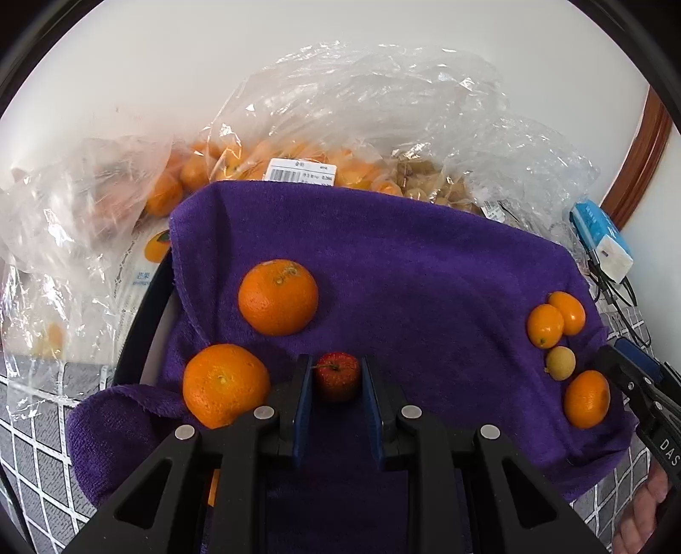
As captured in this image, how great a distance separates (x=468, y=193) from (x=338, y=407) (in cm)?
19.7

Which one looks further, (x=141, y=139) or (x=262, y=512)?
(x=141, y=139)

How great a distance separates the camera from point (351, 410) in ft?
0.391

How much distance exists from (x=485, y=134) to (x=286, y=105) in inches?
7.96

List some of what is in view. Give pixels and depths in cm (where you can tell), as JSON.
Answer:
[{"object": "purple towel", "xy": [426, 273], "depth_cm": 17.6}, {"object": "single small orange", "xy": [586, 399]}, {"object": "pale yellow fruit", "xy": [561, 362]}, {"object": "small red fruit", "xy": [337, 376], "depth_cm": 11.0}]

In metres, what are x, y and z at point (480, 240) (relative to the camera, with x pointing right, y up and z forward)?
(0.114, 0.044, 0.182)

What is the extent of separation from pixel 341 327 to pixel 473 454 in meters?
0.097

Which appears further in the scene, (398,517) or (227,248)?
(227,248)

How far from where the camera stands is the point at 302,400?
0.086 meters

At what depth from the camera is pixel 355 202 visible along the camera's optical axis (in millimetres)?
171

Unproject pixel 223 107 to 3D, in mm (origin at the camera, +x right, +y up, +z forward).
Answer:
(-97, 162, 167)

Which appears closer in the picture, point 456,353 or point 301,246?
point 456,353

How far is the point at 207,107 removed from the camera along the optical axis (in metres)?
0.207

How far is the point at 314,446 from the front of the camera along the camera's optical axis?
0.107m

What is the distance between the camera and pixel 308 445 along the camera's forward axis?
0.351 feet

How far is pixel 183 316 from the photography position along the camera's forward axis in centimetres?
12.4

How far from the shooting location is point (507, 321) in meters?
0.162

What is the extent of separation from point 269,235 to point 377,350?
10.3 cm
